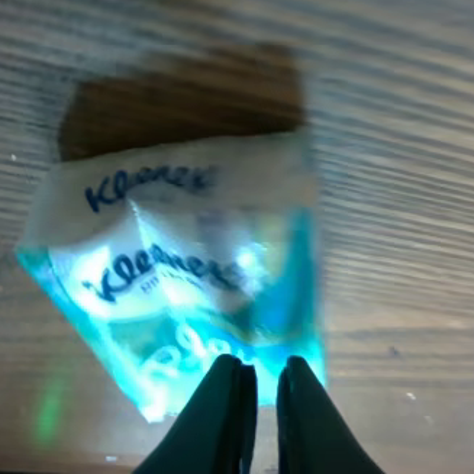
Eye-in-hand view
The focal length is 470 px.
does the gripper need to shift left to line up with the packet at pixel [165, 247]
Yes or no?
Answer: Yes
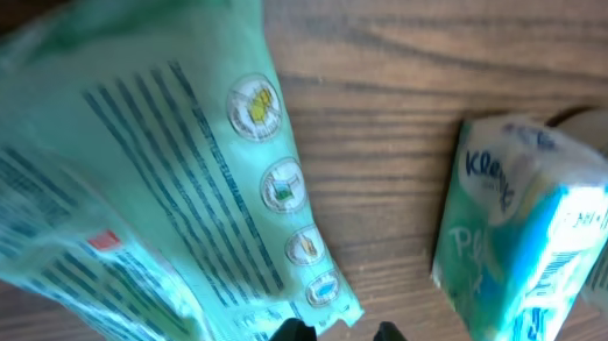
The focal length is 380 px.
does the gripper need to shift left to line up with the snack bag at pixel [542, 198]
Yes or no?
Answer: No
